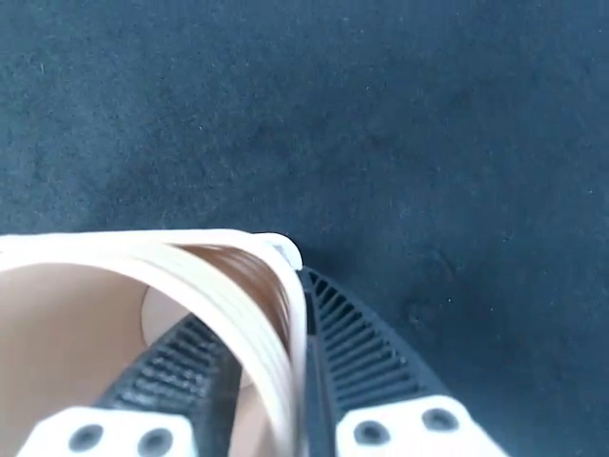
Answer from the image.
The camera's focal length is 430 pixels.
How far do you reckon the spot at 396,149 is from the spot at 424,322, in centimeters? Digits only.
9.6
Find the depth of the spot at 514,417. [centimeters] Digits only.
23.5
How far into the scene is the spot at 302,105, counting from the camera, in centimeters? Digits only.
24.4
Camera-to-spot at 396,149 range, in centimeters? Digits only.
24.2
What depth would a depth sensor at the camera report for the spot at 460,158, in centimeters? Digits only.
24.0
